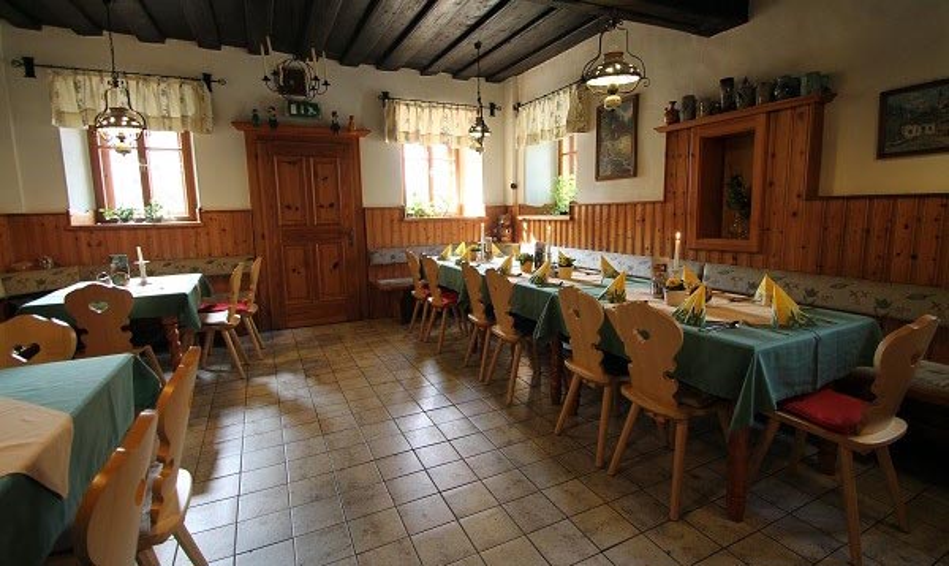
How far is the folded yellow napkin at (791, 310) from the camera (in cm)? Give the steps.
Edge pixels: (774, 284), (810, 322)
Actual size ~ 24.1 cm
Size in pixels = sqrt((810 - 774)**2 + (322 - 284)**2) = 52 px
Focal length ~ 480 px
Distance = focal length * actual size / size in pixels = 480 * 24.1 / 52 = 222.5 cm
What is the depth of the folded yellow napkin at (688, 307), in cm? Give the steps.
Edge pixels: (698, 285), (698, 326)
Actual size ~ 19.6 cm
Size in pixels = 326 - 285 = 41 px
Distance = focal length * actual size / size in pixels = 480 * 19.6 / 41 = 229.5 cm
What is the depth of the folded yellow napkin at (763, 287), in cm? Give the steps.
Edge pixels: (767, 273), (761, 304)
Actual size ~ 17.2 cm
Size in pixels = sqrt((767 - 761)**2 + (304 - 273)**2) = 32 px
Distance = focal length * actual size / size in pixels = 480 * 17.2 / 32 = 258.0 cm
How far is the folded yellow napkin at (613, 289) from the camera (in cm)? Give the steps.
Edge pixels: (619, 273), (618, 303)
Actual size ~ 17.4 cm
Size in pixels = sqrt((619 - 618)**2 + (303 - 273)**2) = 30 px
Distance = focal length * actual size / size in pixels = 480 * 17.4 / 30 = 278.4 cm
